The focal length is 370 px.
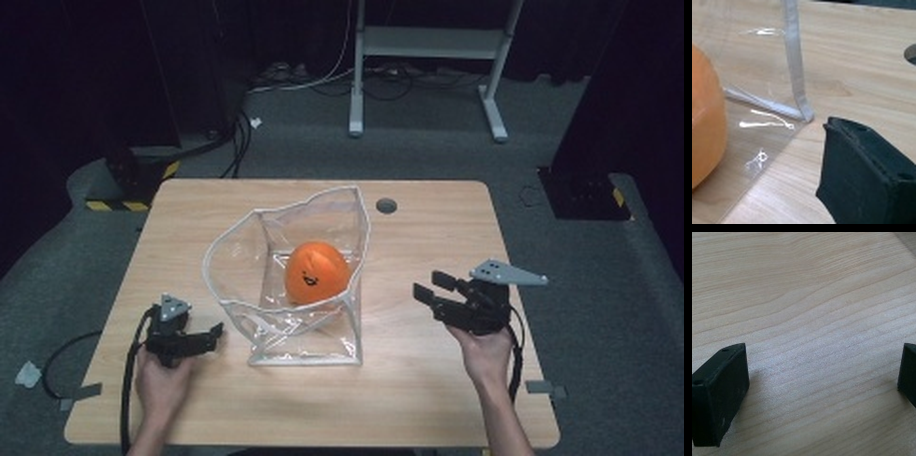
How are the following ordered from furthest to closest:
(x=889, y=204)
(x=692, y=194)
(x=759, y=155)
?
1. (x=759, y=155)
2. (x=692, y=194)
3. (x=889, y=204)

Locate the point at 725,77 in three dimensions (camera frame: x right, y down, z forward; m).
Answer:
(-0.089, -0.040, 0.411)

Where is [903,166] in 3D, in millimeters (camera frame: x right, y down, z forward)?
(20, 12, 84)

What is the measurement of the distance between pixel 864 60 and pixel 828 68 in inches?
1.49

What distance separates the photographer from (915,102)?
359 millimetres

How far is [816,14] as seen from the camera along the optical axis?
50.6 cm

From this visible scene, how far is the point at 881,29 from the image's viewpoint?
1.504 feet

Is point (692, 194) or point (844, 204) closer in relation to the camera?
point (844, 204)

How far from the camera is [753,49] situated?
0.450m

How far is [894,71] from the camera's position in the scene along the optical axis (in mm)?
395

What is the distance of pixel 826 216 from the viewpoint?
10.72 inches

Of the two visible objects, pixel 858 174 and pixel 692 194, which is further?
pixel 692 194

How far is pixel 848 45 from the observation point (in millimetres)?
442

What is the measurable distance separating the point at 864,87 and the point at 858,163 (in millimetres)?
296

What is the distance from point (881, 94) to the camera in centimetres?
37.1

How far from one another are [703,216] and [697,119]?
0.081m

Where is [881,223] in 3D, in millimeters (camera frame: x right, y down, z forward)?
(15, 23, 81)

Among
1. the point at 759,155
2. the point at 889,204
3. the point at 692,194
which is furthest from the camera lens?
the point at 759,155

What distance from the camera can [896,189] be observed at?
0.078m

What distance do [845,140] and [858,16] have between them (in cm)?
41.6

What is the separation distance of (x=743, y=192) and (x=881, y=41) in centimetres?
24.1
